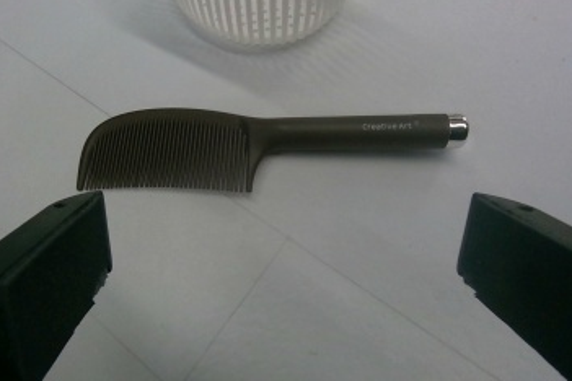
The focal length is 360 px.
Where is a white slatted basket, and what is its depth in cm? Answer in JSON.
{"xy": [264, 15], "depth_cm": 20.9}
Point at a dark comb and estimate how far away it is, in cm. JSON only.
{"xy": [232, 140], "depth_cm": 20.4}
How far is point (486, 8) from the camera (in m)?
0.235
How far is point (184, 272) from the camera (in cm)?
18.7
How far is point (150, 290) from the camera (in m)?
0.185
